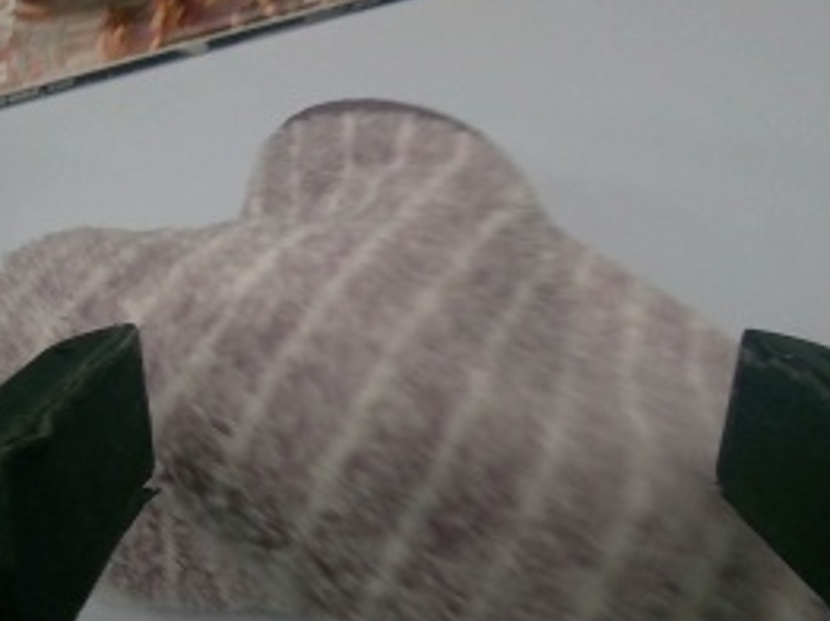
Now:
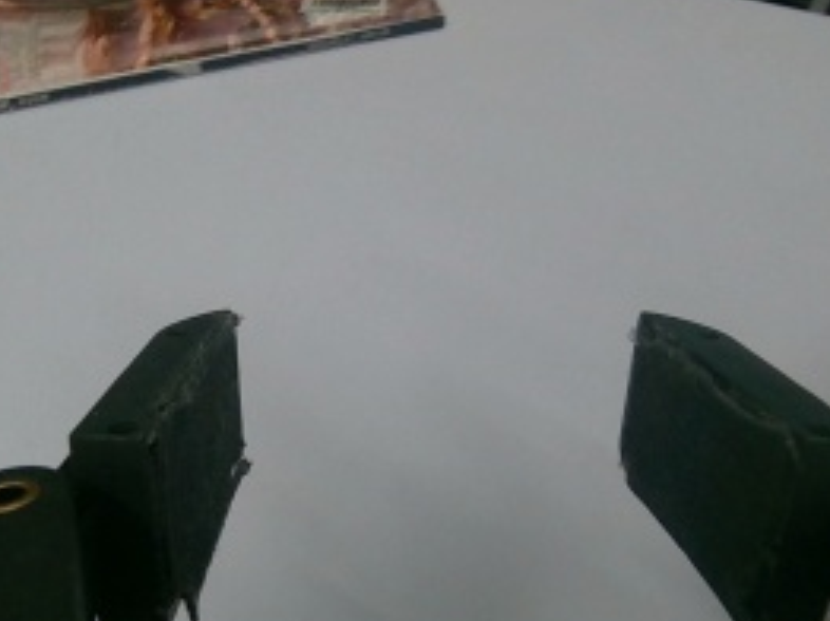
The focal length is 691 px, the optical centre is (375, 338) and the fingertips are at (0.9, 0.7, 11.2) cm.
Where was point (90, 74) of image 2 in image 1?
[109, 59]
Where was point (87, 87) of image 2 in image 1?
[106, 71]
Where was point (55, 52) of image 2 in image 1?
[78, 43]
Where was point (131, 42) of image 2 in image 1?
[144, 30]
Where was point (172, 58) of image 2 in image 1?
[182, 39]
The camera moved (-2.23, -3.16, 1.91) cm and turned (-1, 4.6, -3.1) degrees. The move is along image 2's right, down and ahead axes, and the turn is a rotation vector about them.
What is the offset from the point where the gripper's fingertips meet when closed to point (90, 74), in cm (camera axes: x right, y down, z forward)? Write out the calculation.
Same point in image 1: (109, 59)
Lens distortion: small
Corrected for the turn = (109, 59) rotated by (1, -4.6, 3.1) degrees = (58, 19)
Disparity in y = 19 − 74 = -55 px
Pixels from centre = 19 − 338 = -319 px
Depth = (focal length × move down − pixels from centre × move ahead) ÷ disparity = (691 × (-3.16) − (-319) × 1.91) ÷ (-55) = (-2183.56 − (-609.29)) ÷ (-55) = -1574.27 ÷ (-55) = 28.6 cm
Right of the camera ≈ -11.9 cm
Down from the camera ≈ -11.0 cm
Offset = (right, down, depth) − fingertips = (-11.9, -11.0, 28.6) − (0.9, 0.7, 11.2) = (-12.8, -11.7, 17.4) cm
Between the fingers? no
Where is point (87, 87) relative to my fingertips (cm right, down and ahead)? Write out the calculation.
Same point in image 1: (106, 71)
Lens distortion: small
Corrected for the turn = (106, 71) rotated by (1, -4.6, 3.1) degrees = (54, 31)
Disparity in y = 31 − 87 = -56 px
Pixels from centre = 31 − 338 = -307 px
Depth = (focal length × move down − pixels from centre × move ahead) ÷ disparity = (691 × (-3.16) − (-307) × 1.91) ÷ (-56) = (-2183.56 − (-586.37)) ÷ (-56) = -1597.19 ÷ (-56) = 28.5 cm
Right of the camera ≈ -12.0 cm
Down from the camera ≈ -10.4 cm
Offset = (right, down, depth) − fingertips = (-12.0, -10.4, 28.5) − (0.9, 0.7, 11.2) = (-12.9, -11.1, 17.3) cm
Between the fingers? no
